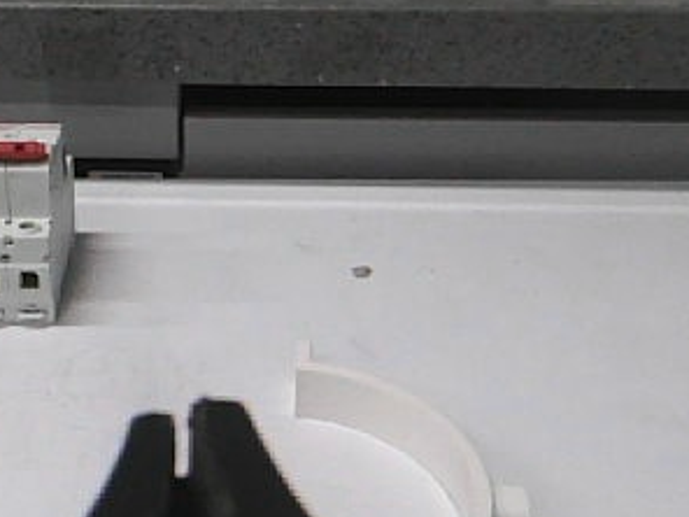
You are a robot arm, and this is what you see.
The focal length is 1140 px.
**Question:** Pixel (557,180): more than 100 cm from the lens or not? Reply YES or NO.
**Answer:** NO

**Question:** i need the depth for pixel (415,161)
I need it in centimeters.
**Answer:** It's roughly 60.2 cm from the lens.

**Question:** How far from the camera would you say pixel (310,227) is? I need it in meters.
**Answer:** Pixel (310,227) sits about 0.552 m away.

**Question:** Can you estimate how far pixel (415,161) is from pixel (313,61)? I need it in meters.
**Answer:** About 0.086 m.

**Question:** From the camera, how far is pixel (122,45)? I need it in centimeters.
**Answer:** It's 53.6 cm away.

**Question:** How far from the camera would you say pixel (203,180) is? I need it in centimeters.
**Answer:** It's roughly 58.7 cm from the lens.

